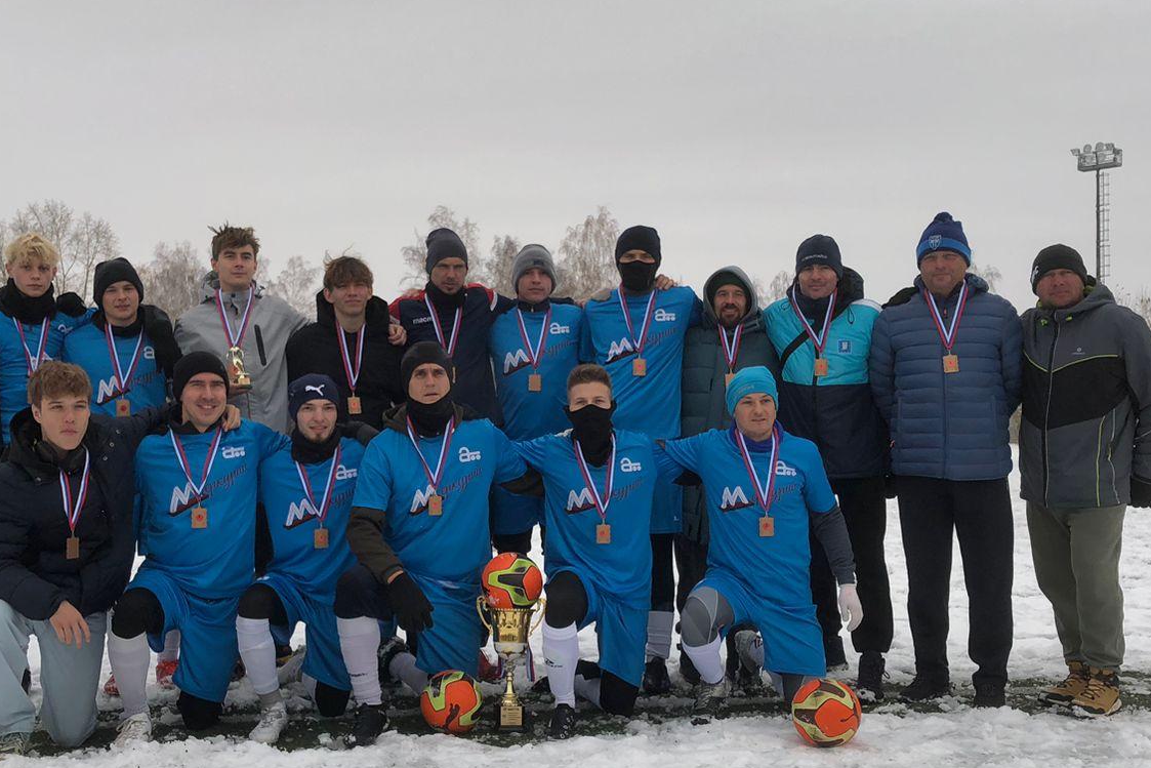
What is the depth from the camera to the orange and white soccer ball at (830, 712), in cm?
416.8
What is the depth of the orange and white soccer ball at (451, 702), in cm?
449.6
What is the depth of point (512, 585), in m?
4.617
